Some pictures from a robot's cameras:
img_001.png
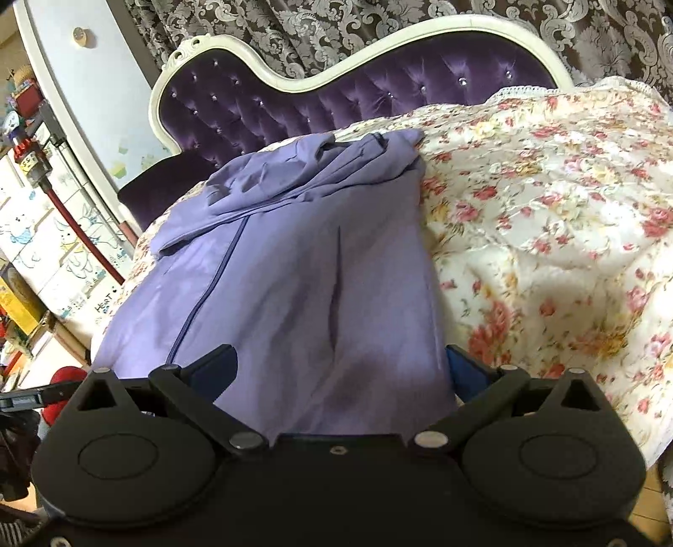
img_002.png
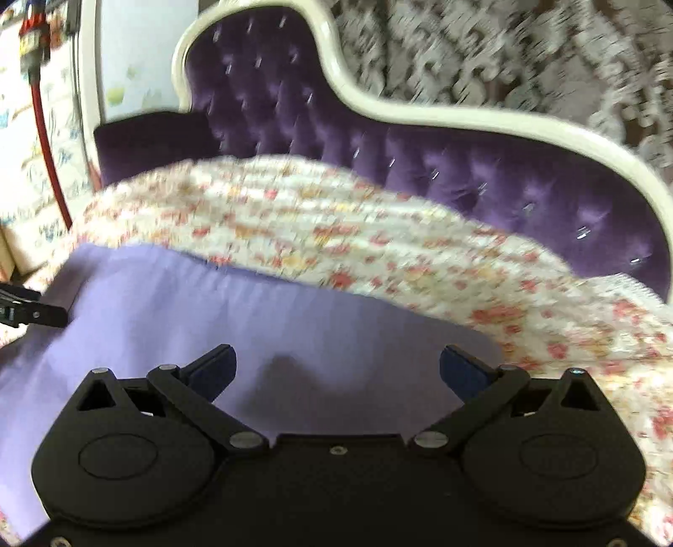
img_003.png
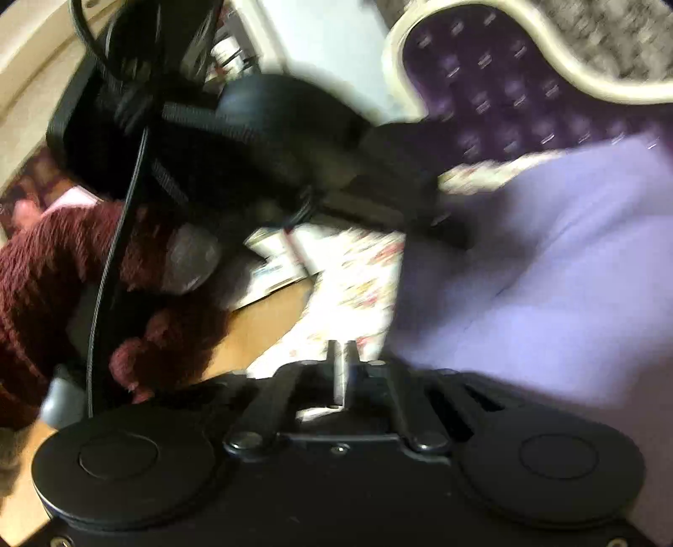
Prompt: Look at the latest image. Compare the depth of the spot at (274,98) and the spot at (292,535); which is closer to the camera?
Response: The spot at (292,535).

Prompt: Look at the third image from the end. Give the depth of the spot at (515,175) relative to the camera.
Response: ~27.2 centimeters.

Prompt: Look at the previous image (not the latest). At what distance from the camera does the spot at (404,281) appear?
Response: ~33.3 centimeters.

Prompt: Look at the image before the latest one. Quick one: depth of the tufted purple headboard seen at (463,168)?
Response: ~47.7 centimeters.

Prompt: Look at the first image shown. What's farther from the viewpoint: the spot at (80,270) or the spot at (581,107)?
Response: The spot at (80,270).

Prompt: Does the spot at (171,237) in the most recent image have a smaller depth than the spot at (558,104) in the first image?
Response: Yes.

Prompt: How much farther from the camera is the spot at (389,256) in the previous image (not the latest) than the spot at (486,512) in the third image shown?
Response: 33.1 centimeters.

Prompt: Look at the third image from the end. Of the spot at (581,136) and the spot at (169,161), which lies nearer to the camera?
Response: The spot at (581,136).

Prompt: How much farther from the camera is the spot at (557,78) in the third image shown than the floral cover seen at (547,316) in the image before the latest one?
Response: 20.0 centimeters.

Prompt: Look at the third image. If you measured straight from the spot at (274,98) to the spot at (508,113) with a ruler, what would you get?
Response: ~79.0 centimeters.

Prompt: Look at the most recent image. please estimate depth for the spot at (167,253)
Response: ~8.8 centimeters.

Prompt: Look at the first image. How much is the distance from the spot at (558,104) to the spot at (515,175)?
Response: ~22.0 centimeters.

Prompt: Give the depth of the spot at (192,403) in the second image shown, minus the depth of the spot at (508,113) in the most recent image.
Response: -55.8 centimeters.

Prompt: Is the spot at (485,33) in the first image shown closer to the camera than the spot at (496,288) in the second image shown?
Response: No.

